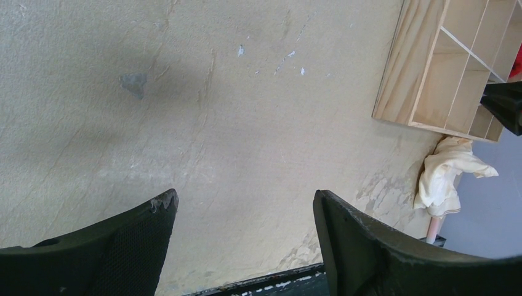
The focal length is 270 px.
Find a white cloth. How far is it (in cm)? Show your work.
Pixel: (452, 160)
Opposite edges: (416, 208), (472, 155)
Span in pixels = √((472 − 416)² + (208 − 155)²) = 77 px
Physical span ≈ 14.1 cm
Depth = focal length × physical span / span in pixels = 270 × 14.1 / 77 = 49.4 cm
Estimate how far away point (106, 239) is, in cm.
8.1
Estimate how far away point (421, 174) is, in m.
0.490
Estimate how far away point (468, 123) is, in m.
0.444
